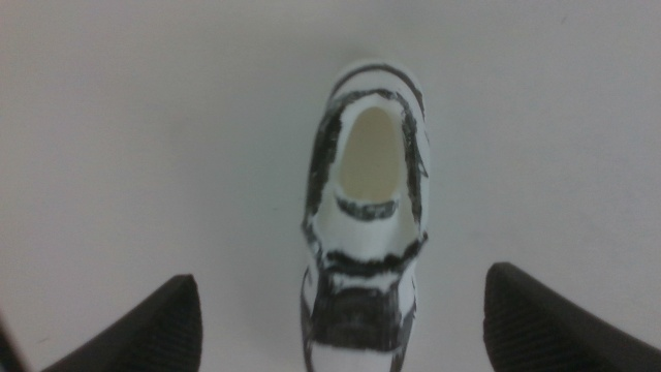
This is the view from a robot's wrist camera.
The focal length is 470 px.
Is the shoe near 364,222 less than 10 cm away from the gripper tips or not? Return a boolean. true
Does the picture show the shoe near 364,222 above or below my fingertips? above
